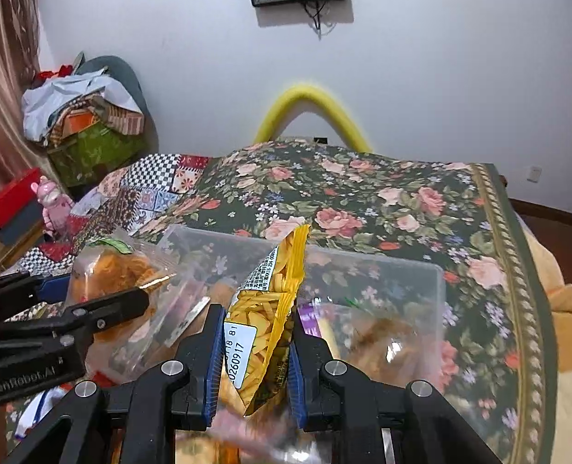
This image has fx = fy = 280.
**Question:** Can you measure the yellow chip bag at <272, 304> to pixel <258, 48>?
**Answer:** Approximately 1307 mm.

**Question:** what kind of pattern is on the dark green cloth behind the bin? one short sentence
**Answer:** it has a floral pattern with pink flowers and leaves.

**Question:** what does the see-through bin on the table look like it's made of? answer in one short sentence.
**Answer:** it looks like it's made of clear plastic.

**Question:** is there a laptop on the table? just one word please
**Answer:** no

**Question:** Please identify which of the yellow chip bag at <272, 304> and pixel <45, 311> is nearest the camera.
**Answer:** The yellow chip bag at <272, 304>.

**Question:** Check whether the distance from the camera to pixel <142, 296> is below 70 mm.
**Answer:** No.

